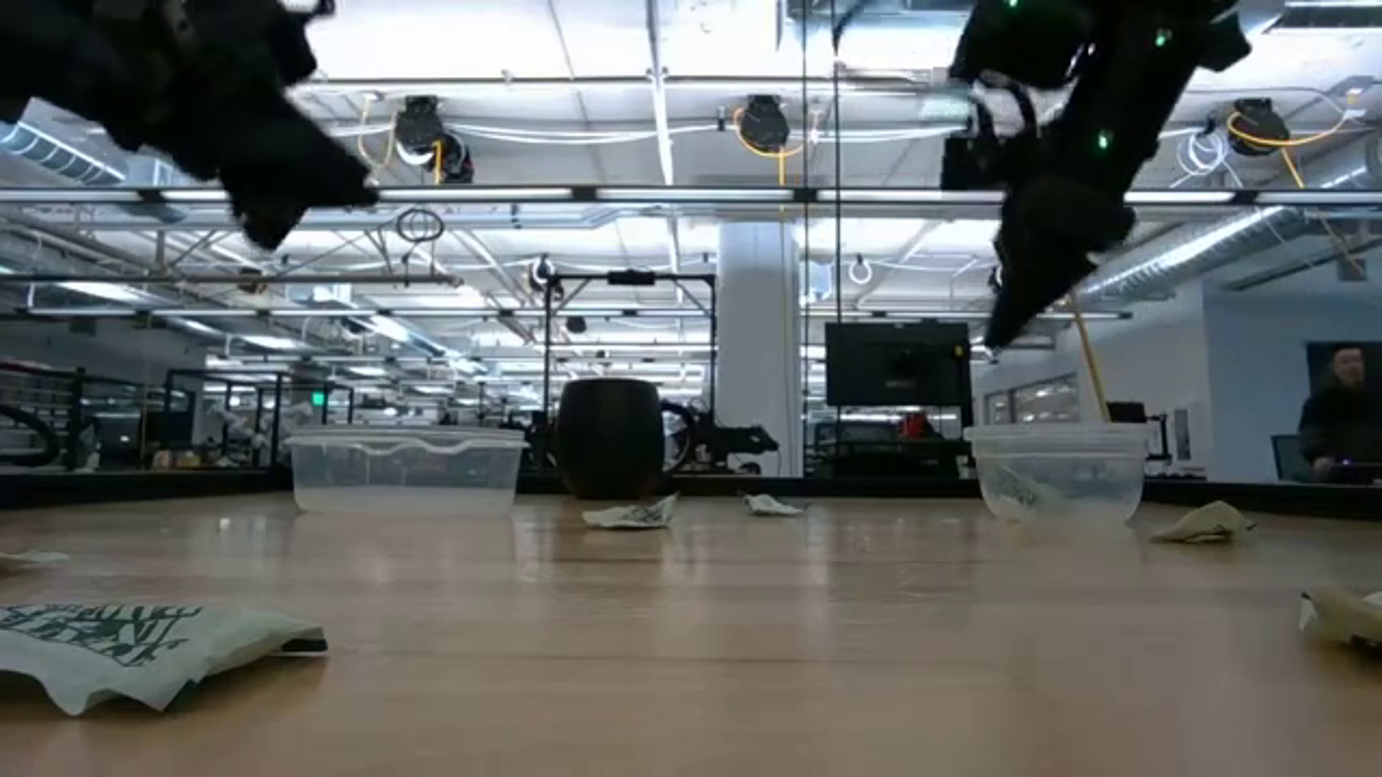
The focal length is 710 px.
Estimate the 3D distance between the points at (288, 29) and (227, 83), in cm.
8.1
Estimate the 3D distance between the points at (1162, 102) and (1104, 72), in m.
0.036
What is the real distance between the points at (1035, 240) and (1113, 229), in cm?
6.0
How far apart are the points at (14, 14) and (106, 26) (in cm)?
12.7
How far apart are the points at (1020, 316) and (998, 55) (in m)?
0.159
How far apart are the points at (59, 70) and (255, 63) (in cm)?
10.3
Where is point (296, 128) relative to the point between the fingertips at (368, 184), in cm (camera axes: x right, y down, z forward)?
-2.7, -2.3, -2.3
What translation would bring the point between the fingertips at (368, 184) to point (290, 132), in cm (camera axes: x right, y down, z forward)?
-2.9, -2.0, -2.4
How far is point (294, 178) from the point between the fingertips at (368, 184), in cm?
4.8
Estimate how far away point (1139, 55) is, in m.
0.397
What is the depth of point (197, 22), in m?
0.379
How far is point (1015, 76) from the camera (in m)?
0.434
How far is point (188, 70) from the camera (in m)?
0.344
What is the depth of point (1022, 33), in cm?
41.4
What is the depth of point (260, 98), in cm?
37.0
